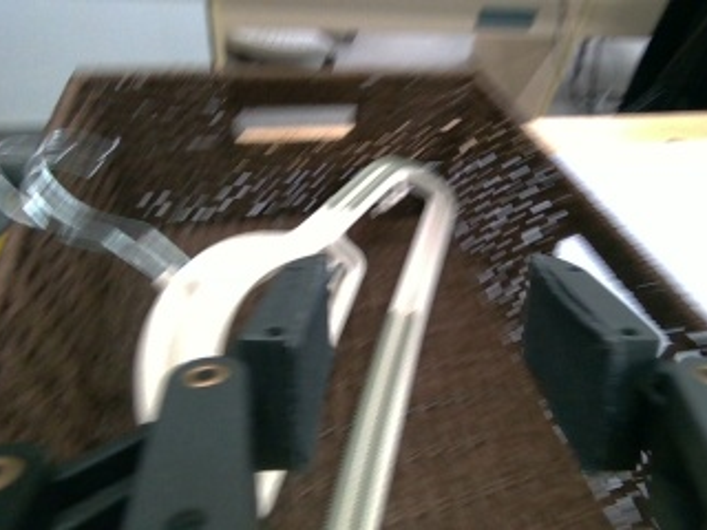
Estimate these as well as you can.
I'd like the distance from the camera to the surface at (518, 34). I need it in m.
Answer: 1.537 m.
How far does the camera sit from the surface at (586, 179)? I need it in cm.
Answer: 47.6 cm.
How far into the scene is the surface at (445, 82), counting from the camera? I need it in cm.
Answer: 33.5 cm.
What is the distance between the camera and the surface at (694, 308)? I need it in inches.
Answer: 7.5 in.
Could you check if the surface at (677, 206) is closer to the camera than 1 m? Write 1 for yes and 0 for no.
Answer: 1
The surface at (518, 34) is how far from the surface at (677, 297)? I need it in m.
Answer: 1.597 m.
